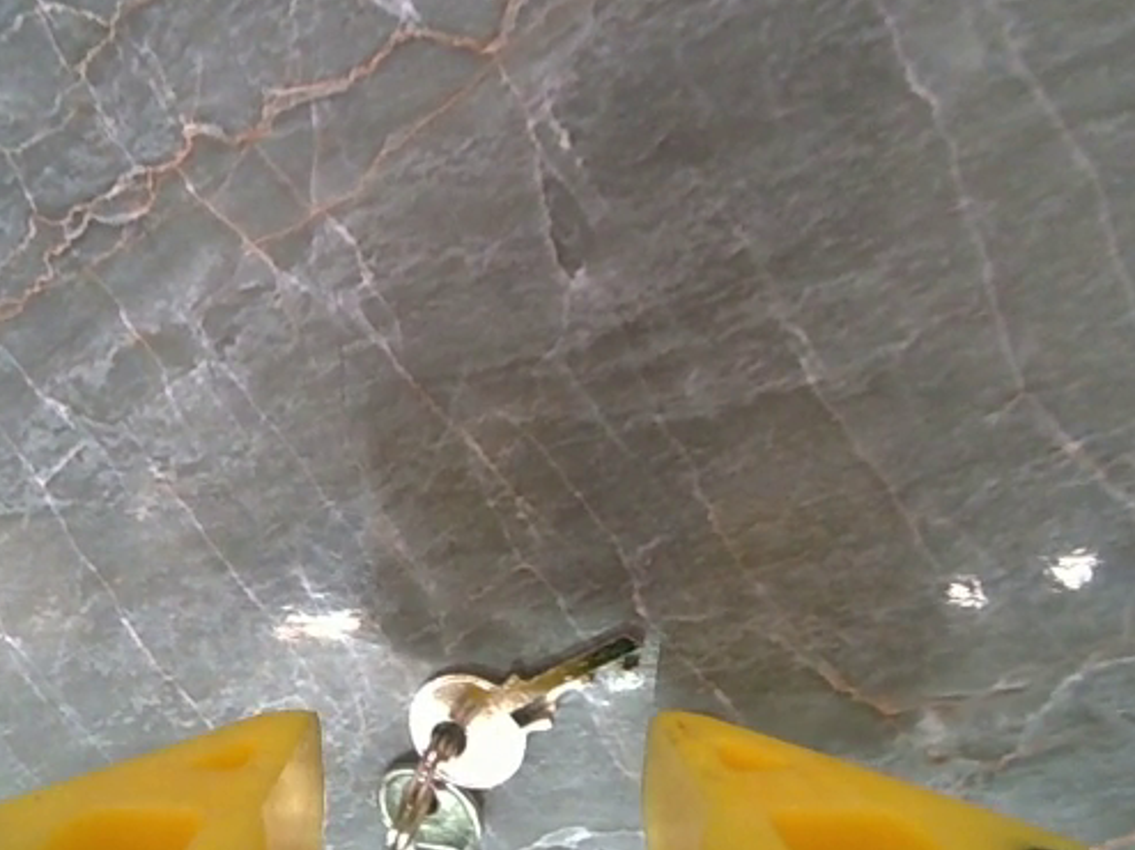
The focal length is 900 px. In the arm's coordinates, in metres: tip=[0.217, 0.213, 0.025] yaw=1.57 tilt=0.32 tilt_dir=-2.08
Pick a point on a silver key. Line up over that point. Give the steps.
Silver key: pixel (513, 694)
Where the gripper would land: (512, 693)
Gap right in the picture ~ 0.000 m
Gap up in the picture ~ -0.001 m
Picture right, in the arm's axes = (cos(yaw), sin(yaw)) = (cos(1.57), sin(1.57)) = (0.001, 1.000)
Picture up, in the arm's axes = (-sin(yaw), cos(yaw)) = (-1.000, 0.001)
Move = gap right * picture right + gap up * picture up = 0.000 * (0.001, 1.000) + (-0.001) * (-1.000, 0.001) = (0.001, 0.000) m
Target = tip + move = (0.217, 0.213) + (0.001, 0.000) = (0.218, 0.213) m
Distance to move = sqrt(0.001**2 + 0.000**2) = 0.001 m
Lined up already (within 0.02 m)? 0.001 < 0.02, so yes
